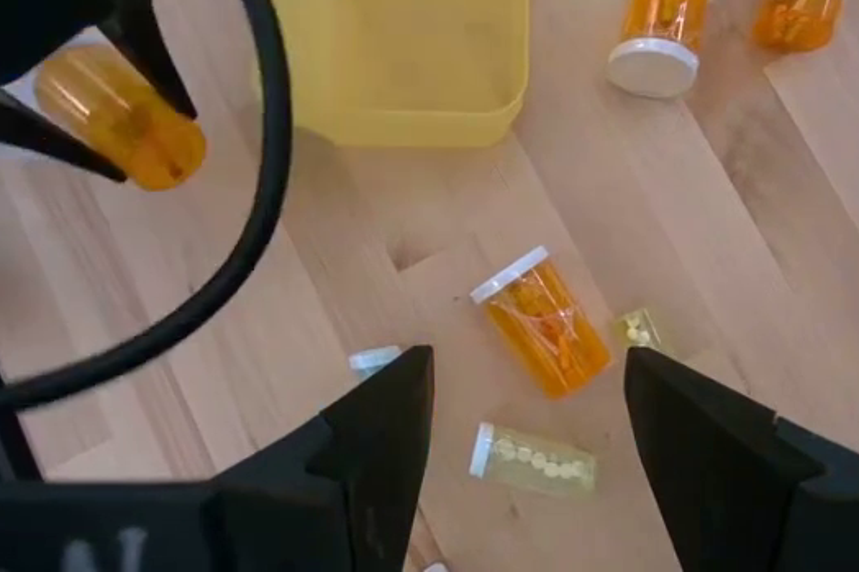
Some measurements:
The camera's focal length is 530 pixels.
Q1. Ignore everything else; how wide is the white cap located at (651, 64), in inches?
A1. 1.8

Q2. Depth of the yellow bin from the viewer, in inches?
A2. 12.1

